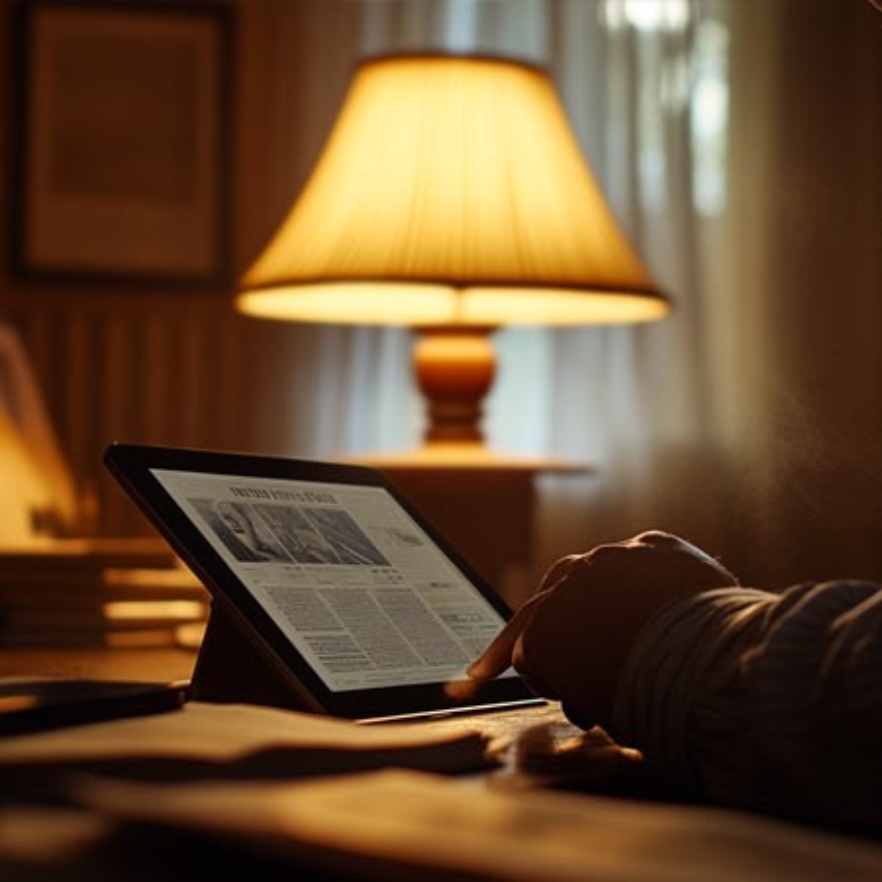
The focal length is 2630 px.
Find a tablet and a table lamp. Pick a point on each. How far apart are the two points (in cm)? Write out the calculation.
Tablet: at (320, 585), depth ≈ 129.8 cm
Table lamp: at (451, 228), depth ≈ 235.9 cm
Difference in the image plane ≈ 27.0 cm
Depth difference = 235.9 − 129.8 = 106.1 cm
Distance = √(difference in the image plane² + depth difference²) = √(27.0² + 106.1²) = 109.5 cm
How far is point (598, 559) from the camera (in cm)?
114.3
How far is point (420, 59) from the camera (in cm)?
247.2
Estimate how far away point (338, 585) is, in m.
1.31
